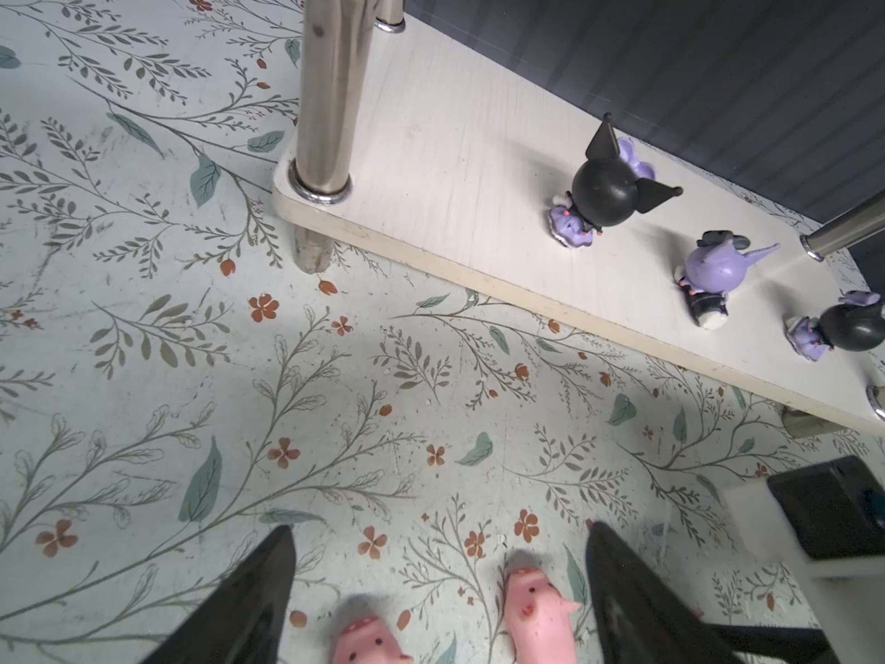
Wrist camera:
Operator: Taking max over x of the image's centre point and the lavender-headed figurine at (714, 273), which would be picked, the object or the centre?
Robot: the object
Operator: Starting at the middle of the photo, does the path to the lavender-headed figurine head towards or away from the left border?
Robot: away from
